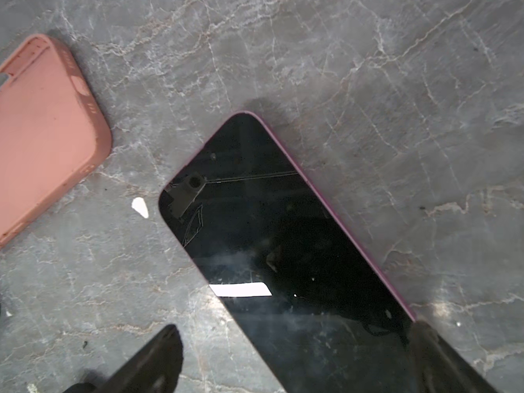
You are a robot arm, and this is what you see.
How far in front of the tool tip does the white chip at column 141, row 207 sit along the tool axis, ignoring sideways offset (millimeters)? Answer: 68
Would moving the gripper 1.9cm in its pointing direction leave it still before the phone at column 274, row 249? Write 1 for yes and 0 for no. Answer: 1
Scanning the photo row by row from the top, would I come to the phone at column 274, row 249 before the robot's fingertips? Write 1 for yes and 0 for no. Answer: 1
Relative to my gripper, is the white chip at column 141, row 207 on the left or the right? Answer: left
